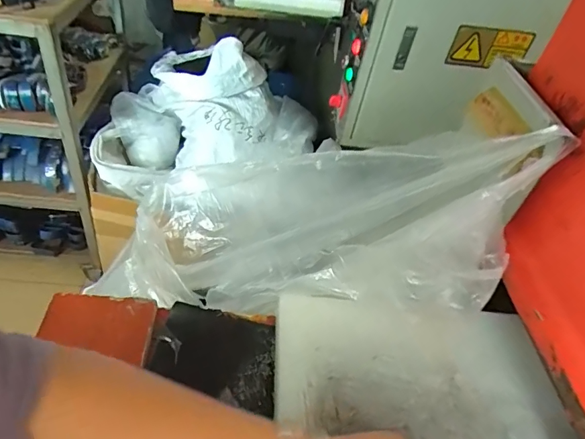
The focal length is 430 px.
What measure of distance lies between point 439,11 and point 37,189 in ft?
3.923

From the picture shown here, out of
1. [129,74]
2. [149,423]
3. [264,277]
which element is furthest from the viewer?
[129,74]

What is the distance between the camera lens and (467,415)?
0.417 m

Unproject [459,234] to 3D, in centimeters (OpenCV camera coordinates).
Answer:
(16.7, 1.5, 43.8)

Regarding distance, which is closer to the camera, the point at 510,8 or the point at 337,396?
the point at 337,396

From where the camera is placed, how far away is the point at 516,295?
1.530ft

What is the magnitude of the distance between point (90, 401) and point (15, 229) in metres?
1.402

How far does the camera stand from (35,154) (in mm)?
1274

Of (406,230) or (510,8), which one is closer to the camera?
(406,230)

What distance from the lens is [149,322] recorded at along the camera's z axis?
1.468 ft

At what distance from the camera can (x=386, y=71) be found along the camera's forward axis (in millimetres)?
882

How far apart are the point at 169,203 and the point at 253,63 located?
703mm

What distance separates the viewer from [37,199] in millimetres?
1275

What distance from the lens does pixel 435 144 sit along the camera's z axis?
19.11 inches

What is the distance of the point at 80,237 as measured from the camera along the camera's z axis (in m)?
1.460

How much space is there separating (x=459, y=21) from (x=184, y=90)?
779mm

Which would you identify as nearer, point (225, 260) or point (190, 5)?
point (225, 260)

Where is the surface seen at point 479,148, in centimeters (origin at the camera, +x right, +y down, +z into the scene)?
(19.4, -7.4, 45.4)

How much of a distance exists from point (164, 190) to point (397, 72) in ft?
1.731

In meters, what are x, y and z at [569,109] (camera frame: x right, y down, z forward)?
(0.275, -0.109, 0.440)

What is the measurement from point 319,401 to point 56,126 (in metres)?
1.017

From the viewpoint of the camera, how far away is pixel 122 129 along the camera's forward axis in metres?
1.267

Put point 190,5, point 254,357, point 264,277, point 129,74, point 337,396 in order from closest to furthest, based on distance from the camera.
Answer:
point 337,396, point 254,357, point 264,277, point 190,5, point 129,74
